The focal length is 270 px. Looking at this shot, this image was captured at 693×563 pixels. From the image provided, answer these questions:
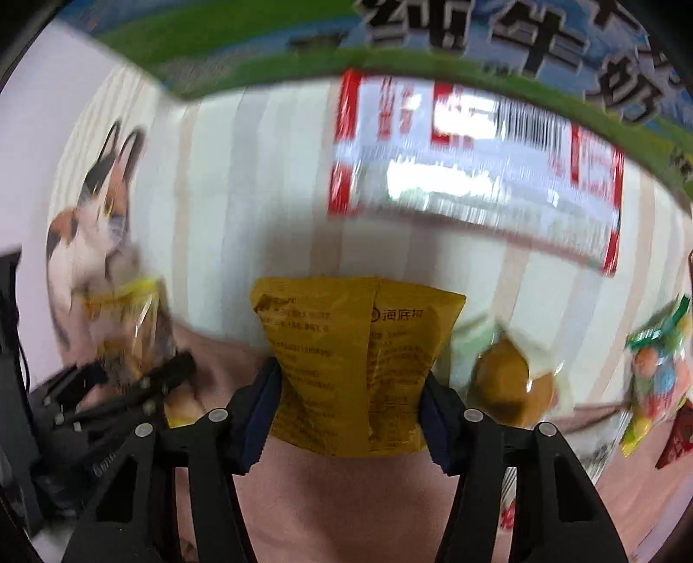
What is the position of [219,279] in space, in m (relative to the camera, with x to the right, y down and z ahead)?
(-0.055, -0.005, 0.105)

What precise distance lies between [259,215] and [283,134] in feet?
0.115

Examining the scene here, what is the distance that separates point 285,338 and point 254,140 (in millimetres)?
82

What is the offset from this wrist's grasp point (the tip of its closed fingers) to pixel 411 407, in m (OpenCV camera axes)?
(0.023, 0.007, -0.040)

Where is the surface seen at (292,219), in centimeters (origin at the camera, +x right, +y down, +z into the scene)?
(-2.1, -2.7, 9.6)

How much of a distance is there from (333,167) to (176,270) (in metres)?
0.088

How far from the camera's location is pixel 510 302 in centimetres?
8.4

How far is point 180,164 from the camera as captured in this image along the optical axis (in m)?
0.102

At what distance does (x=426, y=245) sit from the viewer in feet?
0.292

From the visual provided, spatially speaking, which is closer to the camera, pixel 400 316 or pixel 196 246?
pixel 400 316

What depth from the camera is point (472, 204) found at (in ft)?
0.270

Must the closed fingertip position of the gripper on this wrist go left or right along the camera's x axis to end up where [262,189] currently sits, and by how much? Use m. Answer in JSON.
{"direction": "left", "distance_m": 0.035}

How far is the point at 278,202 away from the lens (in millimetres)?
95

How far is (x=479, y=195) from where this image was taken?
81 millimetres

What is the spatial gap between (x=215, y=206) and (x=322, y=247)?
0.174 ft

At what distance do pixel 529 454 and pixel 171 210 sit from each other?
0.172 meters

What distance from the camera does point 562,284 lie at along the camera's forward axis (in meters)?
0.078

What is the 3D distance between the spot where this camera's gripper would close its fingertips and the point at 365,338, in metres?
0.055

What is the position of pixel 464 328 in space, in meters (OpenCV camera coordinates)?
(0.044, 0.014, 0.092)

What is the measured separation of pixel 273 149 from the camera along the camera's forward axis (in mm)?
93

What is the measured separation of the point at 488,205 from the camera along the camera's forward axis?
81 millimetres

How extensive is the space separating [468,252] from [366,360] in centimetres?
5.2
